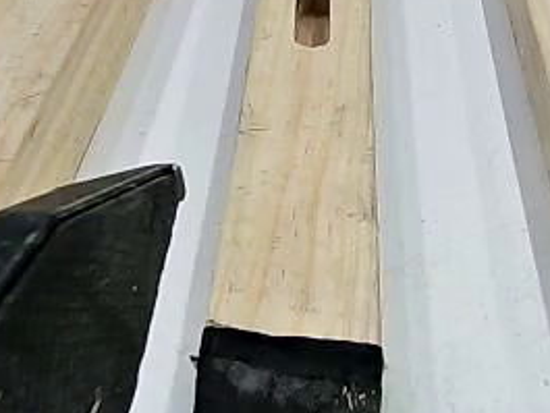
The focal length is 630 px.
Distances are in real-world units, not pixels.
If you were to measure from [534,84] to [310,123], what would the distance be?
0.073 metres

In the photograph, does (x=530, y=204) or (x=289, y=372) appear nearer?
(x=289, y=372)

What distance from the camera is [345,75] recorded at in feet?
0.571

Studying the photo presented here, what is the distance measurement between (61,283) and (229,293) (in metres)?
0.065

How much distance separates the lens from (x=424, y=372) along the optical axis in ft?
0.480

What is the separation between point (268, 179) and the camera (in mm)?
155

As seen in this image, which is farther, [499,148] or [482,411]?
[499,148]

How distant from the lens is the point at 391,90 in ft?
0.652

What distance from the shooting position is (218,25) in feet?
0.723

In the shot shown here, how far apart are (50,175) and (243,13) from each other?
0.291 ft

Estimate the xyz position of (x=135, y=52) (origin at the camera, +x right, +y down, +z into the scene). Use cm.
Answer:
(-4.5, -5.1, 21.5)

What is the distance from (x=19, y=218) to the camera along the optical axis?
0.255 ft

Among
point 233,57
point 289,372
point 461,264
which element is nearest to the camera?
point 289,372

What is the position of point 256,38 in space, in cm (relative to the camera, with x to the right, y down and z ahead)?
(-0.6, -4.9, 18.4)

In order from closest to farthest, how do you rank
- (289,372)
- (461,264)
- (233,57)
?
1. (289,372)
2. (461,264)
3. (233,57)

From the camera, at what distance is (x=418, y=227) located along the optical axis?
0.554 feet

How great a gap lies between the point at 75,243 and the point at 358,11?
136 mm

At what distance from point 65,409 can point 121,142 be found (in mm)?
125

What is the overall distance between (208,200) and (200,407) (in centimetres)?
6.4

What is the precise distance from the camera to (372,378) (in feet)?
0.415

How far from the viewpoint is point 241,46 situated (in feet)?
0.704

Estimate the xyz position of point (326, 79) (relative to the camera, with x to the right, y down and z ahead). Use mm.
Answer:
(14, -35, 173)
